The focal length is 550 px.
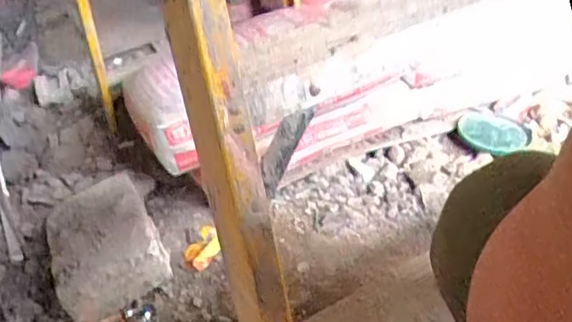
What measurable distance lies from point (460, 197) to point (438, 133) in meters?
0.933

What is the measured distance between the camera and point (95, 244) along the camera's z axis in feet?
3.367

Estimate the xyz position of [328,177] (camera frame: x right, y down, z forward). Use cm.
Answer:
(9.0, 3.5, 118.6)

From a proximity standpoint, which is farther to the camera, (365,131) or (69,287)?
(365,131)

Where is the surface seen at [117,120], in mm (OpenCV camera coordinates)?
(-400, -96, 1326)

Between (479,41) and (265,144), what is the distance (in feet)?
3.341

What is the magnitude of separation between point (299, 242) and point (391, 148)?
0.358 meters

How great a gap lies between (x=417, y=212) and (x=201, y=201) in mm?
492

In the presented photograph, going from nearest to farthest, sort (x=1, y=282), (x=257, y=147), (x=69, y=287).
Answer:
(x=257, y=147), (x=69, y=287), (x=1, y=282)

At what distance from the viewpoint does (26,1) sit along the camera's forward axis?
1.714 meters

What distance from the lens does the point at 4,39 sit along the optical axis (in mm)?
1688

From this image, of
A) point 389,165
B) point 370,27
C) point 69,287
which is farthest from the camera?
point 389,165

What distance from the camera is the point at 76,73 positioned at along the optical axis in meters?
1.573

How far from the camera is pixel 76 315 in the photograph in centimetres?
97.6

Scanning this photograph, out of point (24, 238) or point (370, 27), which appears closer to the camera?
point (370, 27)

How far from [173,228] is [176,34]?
0.806m

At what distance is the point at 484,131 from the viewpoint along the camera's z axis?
1299 mm

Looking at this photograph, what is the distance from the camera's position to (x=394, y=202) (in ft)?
3.635

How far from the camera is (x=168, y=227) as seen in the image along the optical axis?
113.9 cm

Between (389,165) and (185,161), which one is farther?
(389,165)

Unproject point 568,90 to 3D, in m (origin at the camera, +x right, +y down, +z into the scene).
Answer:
(0.735, -0.185, 1.434)

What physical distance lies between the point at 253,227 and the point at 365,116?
31.01 inches

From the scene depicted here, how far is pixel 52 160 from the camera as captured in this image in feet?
4.613
